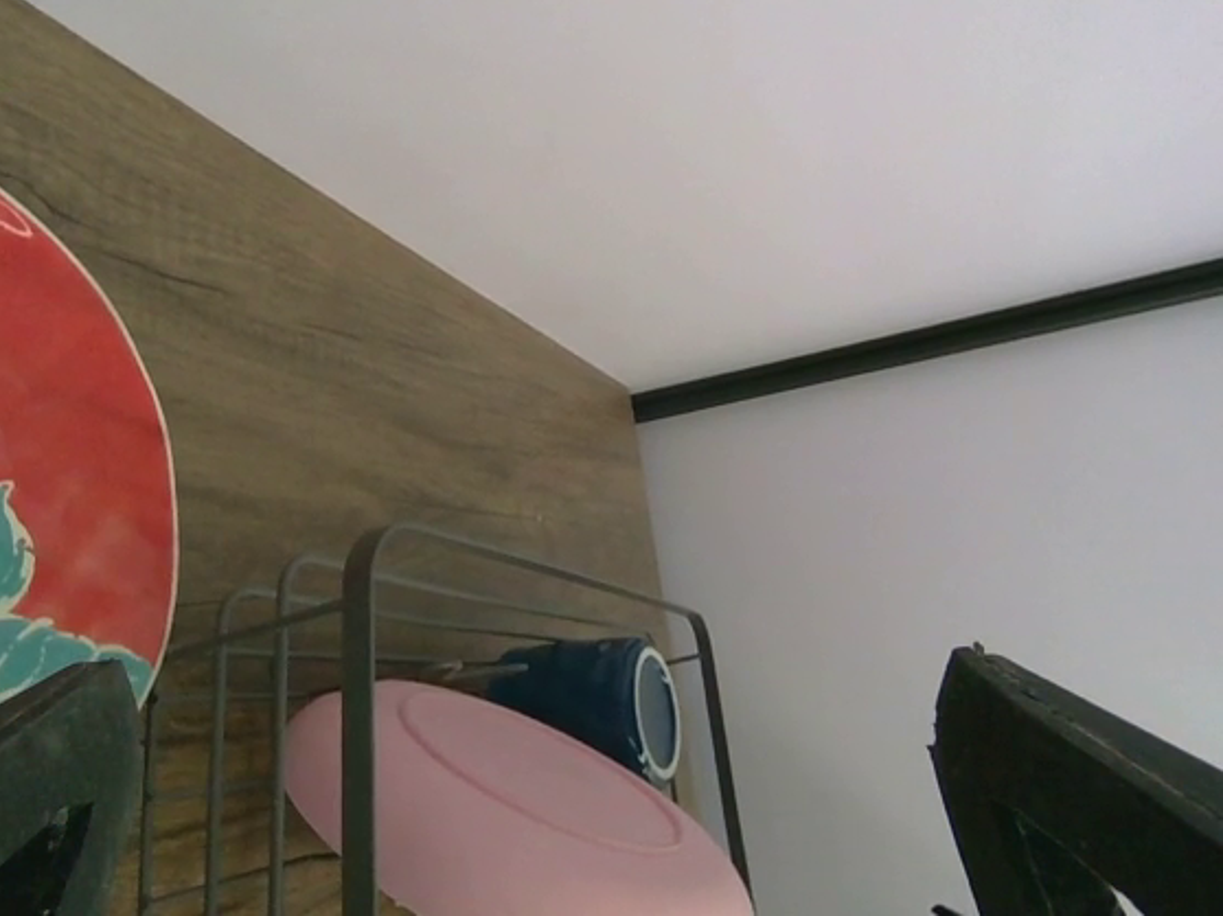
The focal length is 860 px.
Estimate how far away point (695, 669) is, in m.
0.94
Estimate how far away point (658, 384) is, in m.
0.97
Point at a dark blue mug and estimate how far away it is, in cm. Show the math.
Pixel: (592, 693)
Endpoints: (523, 646), (681, 728)
Size in the image = √((681 − 523)² + (728 − 646)²) = 178 px
True size ≈ 10.4 cm
Distance from the camera = focal length × true size / size in the image = 860 × 10.4 / 178 = 50.2 cm
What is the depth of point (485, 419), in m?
0.61
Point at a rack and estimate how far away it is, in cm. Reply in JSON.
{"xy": [358, 697], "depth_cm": 23.2}
